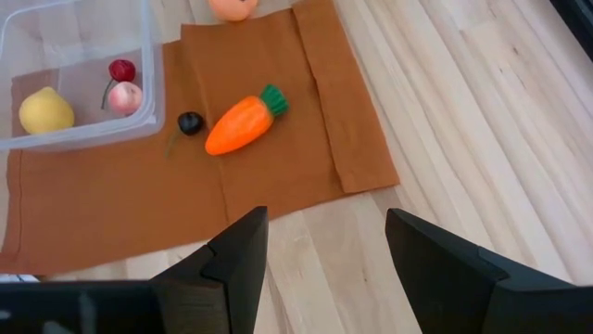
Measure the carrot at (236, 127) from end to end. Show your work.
Real size: about 9.2 cm
Endpoints: (206, 149), (283, 95)
Size in the image = sqrt((283 - 206)^2 + (149 - 95)^2) = 94 px
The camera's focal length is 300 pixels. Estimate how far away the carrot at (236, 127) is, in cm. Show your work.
Depth = focal length * real size / size in the image = 300 * 9.2 / 94 = 29.4 cm
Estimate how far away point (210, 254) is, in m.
0.069
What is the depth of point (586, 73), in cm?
31.6
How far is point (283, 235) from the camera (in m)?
0.295
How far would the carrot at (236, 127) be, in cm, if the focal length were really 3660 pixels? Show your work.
Depth = focal length * real size / size in the image = 3660 * 9.2 / 94 = 358.2 cm
